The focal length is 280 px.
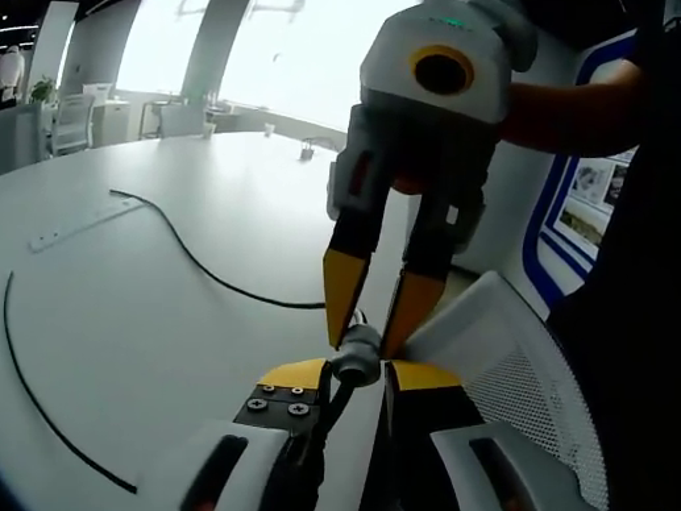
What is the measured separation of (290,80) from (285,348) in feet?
9.320

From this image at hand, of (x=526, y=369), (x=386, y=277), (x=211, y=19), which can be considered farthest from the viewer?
(x=211, y=19)

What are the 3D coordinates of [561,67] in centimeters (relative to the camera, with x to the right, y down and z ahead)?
(195.0, -163.8, 144.3)

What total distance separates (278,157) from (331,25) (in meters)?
1.941

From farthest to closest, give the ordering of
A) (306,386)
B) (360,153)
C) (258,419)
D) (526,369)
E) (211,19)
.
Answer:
1. (211,19)
2. (526,369)
3. (360,153)
4. (306,386)
5. (258,419)

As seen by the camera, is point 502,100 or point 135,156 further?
point 135,156

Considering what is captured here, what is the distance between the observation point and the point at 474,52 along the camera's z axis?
3.21 inches

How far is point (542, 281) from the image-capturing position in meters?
1.675

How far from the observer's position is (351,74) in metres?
2.218

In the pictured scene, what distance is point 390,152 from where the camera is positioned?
140mm

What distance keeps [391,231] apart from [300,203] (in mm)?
275

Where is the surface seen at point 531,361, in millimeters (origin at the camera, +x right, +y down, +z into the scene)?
(183, 108, 211)

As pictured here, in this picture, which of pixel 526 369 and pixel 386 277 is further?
pixel 386 277

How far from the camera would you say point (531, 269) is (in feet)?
6.070

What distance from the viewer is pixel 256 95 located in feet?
8.419

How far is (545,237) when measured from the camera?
1717 mm

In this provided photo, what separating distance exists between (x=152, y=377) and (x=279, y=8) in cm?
339.4

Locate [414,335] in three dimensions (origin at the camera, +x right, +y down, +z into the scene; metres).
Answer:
(0.106, 0.118, 0.387)

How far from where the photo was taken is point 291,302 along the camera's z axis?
0.408 metres

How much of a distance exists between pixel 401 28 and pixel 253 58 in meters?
3.260

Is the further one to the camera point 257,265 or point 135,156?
point 135,156

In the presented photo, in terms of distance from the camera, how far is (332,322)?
137 millimetres

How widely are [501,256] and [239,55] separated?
355.2 cm
